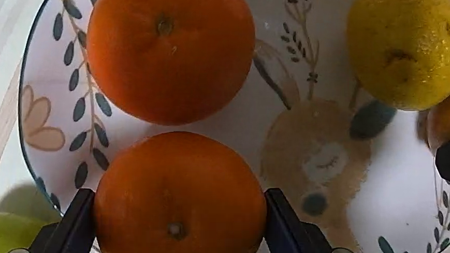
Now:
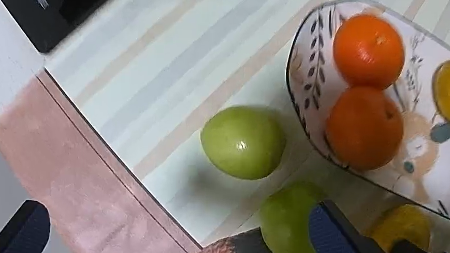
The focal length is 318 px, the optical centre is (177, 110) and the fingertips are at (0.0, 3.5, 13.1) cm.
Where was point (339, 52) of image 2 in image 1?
[100, 72]
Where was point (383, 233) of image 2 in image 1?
out of view
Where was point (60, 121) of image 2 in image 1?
out of view
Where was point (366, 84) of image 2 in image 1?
[172, 121]
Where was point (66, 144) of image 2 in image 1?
out of view
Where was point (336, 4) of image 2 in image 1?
out of view
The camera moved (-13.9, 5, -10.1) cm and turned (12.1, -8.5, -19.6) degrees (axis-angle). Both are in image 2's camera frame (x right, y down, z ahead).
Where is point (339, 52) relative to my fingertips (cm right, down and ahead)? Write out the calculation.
Same point in image 1: (100, 72)
Lens distortion: too large to triangulate
Depth by eye: about 22.3 cm
Right of the camera: about 12.7 cm
Down from the camera: about -4.5 cm
From the fingertips = (right, down, depth) - fingertips = (12.7, -4.5, 22.3) - (0.0, 3.5, 13.1) = (12.7, -8.0, 9.2) cm
Between the fingers? no
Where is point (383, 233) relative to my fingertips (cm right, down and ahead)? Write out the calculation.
Same point in image 1: out of view, so can't triangulate
Depth by eye: about 18.6 cm
Right of the camera: about 15.3 cm
Down from the camera: about 9.1 cm
From the fingertips = (right, down, depth) - fingertips = (15.3, 9.1, 18.6) - (0.0, 3.5, 13.1) = (15.3, 5.6, 5.5) cm
Between the fingers? no
